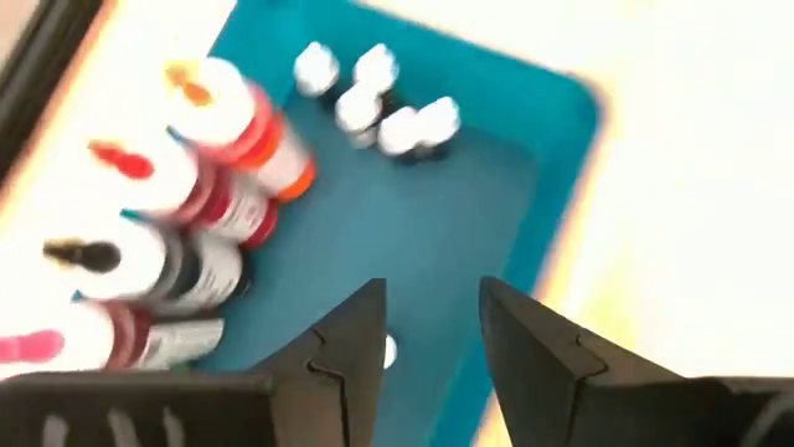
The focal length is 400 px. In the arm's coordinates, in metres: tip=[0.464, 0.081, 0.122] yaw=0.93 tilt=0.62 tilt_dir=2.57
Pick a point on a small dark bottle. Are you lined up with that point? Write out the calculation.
Small dark bottle: pixel (161, 267)
Where the gripper would land if lowered vertically: (430, 319)
Gap right in the picture ≈ -0.106 m
Gap up in the picture ≈ 0.015 m
Picture right, in the arm's axes = (cos(yaw), sin(yaw)) = (cos(0.93), sin(0.93)) = (0.598, 0.802)
Picture up, in the arm's axes = (-sin(yaw), cos(yaw)) = (-0.802, 0.598)
Move = gap right × picture right + gap up × picture up = -0.106 × (0.598, 0.802) + 0.015 × (-0.802, 0.598) = (-0.075, -0.076) m
Target = tip + move = (0.464, 0.081) + (-0.075, -0.076) = (0.389, 0.005) m
Distance to move = √((-0.075)² + (-0.076)²) = 0.107 m
Lined up (within 0.02 m)? 0.107 ≥ 0.02, so no
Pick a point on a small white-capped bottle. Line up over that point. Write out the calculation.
Small white-capped bottle: pixel (360, 106)
Where the gripper would land if lowered vertically: (430, 319)
Gap right in the picture ≈ -0.035 m
Gap up in the picture ≈ 0.107 m
Picture right, in the arm's axes = (cos(yaw), sin(yaw)) = (cos(0.93), sin(0.93)) = (0.598, 0.802)
Picture up, in the arm's axes = (-sin(yaw), cos(yaw)) = (-0.802, 0.598)
Move = gap right × picture right + gap up × picture up = -0.035 × (0.598, 0.802) + 0.107 × (-0.802, 0.598) = (-0.107, 0.036) m
Target = tip + move = (0.464, 0.081) + (-0.107, 0.036) = (0.357, 0.117) m
Distance to move = √((-0.107)² + 0.036²) = 0.113 m
Lined up before moving (within 0.02 m)? 0.113 ≥ 0.02, so no
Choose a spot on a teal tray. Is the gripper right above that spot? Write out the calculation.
Teal tray: pixel (431, 225)
Where the gripper would land if lowered vertically: (430, 319)
Gap right in the picture ≈ 0.001 m
Gap up in the picture ≈ 0.053 m
Picture right, in the arm's axes = (cos(yaw), sin(yaw)) = (cos(0.93), sin(0.93)) = (0.598, 0.802)
Picture up, in the arm's axes = (-sin(yaw), cos(yaw)) = (-0.802, 0.598)
Move = gap right × picture right + gap up × picture up = 0.001 × (0.598, 0.802) + 0.053 × (-0.802, 0.598) = (-0.042, 0.032) m
Target = tip + move = (0.464, 0.081) + (-0.042, 0.032) = (0.422, 0.113) m
Distance to move = √((-0.042)² + 0.032²) = 0.053 m
Lined up (within 0.02 m)? 0.053 ≥ 0.02, so no
